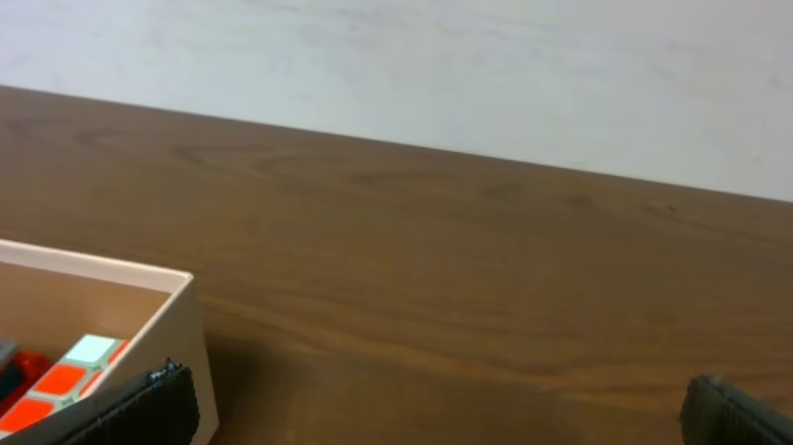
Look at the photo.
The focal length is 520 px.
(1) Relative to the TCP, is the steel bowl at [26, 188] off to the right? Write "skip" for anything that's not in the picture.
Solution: skip
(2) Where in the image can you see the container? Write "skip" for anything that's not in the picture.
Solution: [188, 335]
